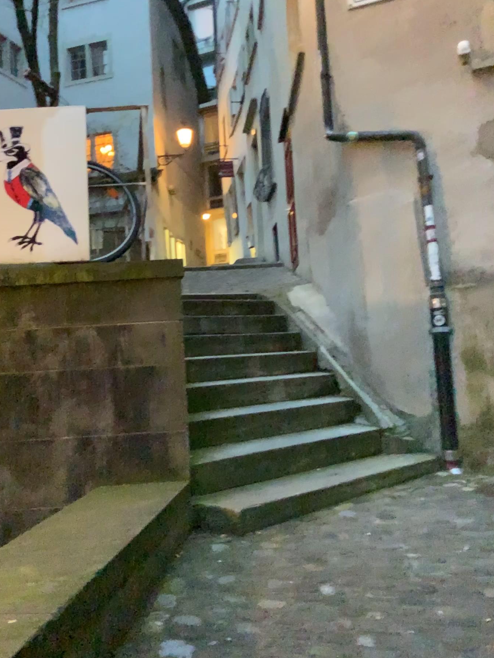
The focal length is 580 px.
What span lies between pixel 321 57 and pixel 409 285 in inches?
80.1

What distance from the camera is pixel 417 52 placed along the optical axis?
4.32 meters

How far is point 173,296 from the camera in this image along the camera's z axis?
314cm

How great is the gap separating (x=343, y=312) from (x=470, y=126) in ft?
5.66

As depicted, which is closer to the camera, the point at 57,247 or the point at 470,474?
the point at 57,247

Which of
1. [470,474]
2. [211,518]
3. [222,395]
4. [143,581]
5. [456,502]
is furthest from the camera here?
[222,395]

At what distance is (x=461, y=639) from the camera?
1.93 meters

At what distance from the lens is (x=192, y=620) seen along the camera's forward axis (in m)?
2.10

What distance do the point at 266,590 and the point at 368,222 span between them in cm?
298

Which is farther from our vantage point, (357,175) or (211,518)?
(357,175)

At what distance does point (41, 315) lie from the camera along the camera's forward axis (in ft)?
10.3

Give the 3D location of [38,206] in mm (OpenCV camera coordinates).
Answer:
(-1158, -685, 3197)

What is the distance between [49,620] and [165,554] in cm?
108

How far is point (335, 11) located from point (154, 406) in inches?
138

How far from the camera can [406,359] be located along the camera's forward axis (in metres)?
4.21

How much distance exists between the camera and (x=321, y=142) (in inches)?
192

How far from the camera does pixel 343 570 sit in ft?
7.99

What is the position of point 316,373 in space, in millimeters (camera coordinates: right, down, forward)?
(559, 358, 4678)

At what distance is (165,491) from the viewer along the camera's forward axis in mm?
2755

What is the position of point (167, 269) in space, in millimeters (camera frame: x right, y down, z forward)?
(-431, -327, 3139)

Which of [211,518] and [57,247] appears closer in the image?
[211,518]

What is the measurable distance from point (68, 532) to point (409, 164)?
347cm

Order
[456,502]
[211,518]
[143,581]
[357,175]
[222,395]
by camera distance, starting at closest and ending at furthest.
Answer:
1. [143,581]
2. [211,518]
3. [456,502]
4. [222,395]
5. [357,175]
